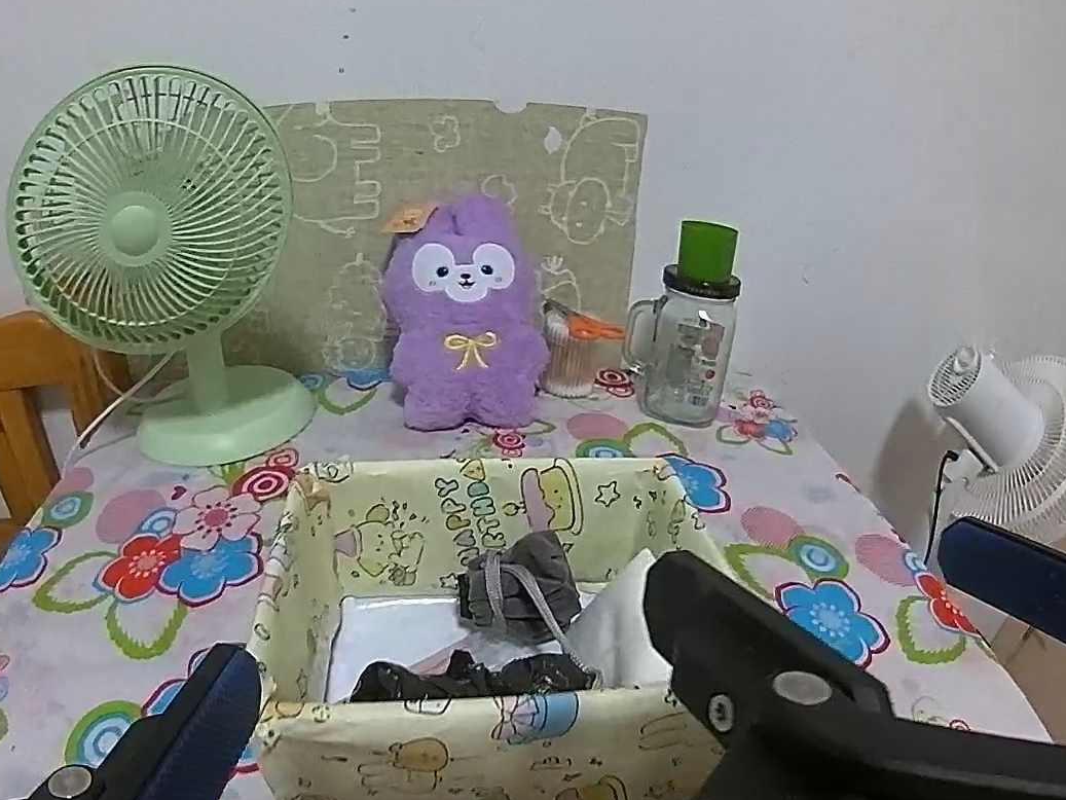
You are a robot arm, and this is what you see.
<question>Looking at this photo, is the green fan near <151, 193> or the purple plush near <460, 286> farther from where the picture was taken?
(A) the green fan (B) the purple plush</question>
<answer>B</answer>
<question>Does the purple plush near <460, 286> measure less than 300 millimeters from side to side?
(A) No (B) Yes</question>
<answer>B</answer>
